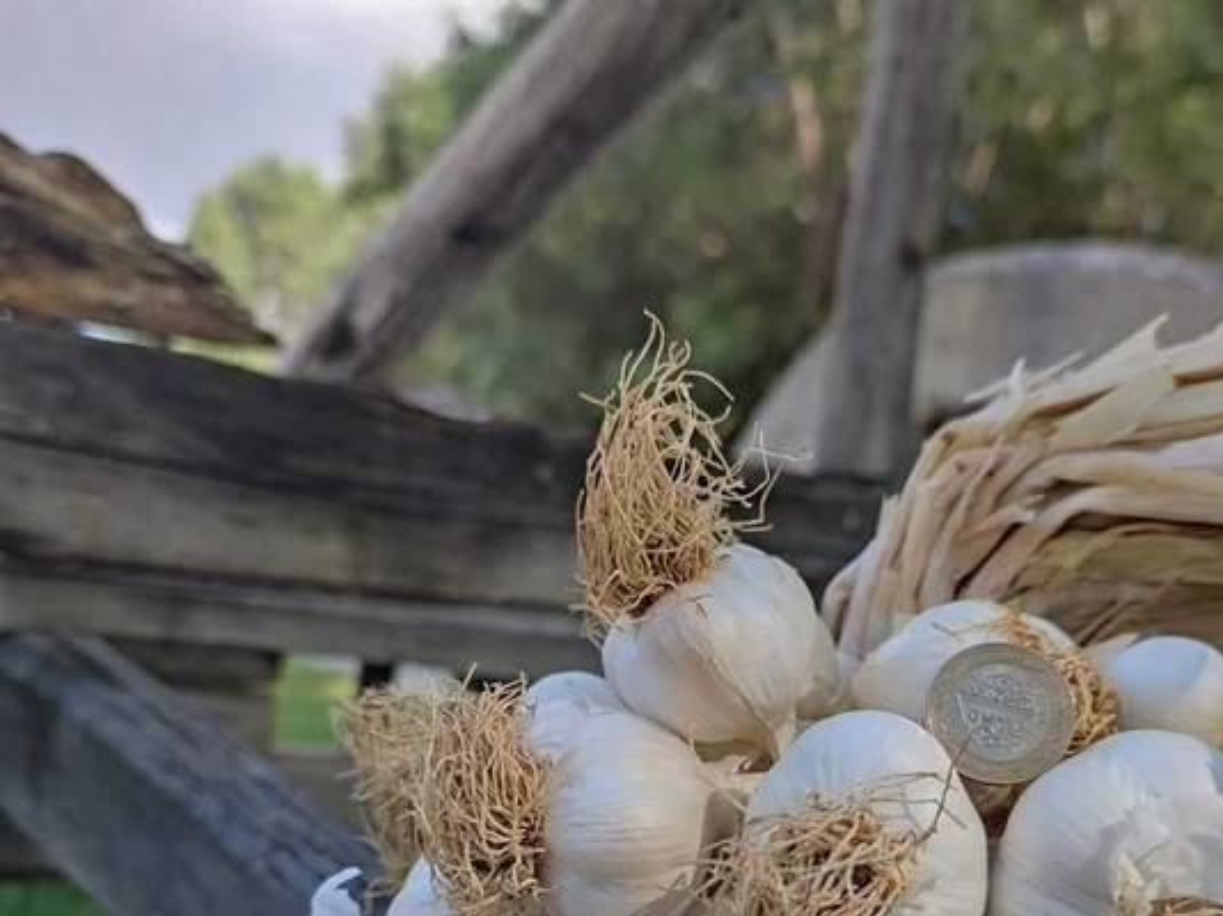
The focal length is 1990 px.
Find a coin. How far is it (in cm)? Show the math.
Position in the image: (1001, 713)
Opposite edges: (933, 678), (1068, 747)
Size in the image = sqrt((1068 - 933)^2 + (747 - 678)^2) = 152 px
True size ≈ 2.3 cm
Depth = focal length * true size / size in the image = 1990 * 2.3 / 152 = 30.1 cm
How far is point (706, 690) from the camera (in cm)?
30.7
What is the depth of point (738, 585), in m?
0.308
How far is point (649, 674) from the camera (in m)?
0.309
